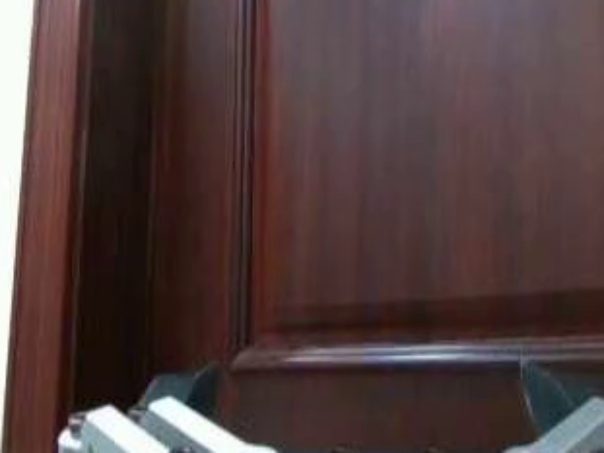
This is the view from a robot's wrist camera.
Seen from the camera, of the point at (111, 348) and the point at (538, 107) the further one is the point at (111, 348).
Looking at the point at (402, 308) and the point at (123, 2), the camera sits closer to the point at (402, 308).
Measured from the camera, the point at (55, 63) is 0.689 metres away.
